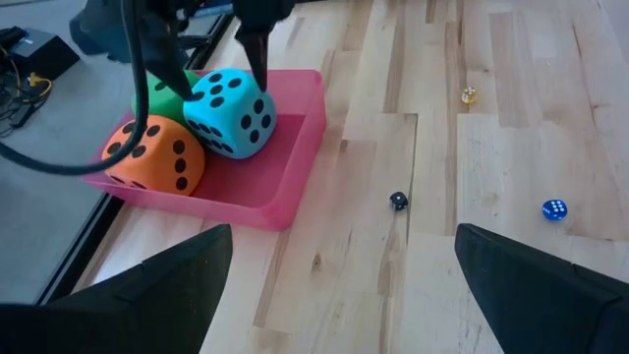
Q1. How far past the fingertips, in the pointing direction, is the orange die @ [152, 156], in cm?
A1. 22.3 centimeters

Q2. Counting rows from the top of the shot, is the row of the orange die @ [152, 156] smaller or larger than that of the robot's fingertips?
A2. smaller

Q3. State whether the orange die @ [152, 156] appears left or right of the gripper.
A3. left

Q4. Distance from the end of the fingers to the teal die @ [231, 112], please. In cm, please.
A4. 27.7 centimeters

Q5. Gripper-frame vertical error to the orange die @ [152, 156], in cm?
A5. down by 3.5 centimeters

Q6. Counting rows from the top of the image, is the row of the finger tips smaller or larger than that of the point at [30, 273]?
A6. smaller

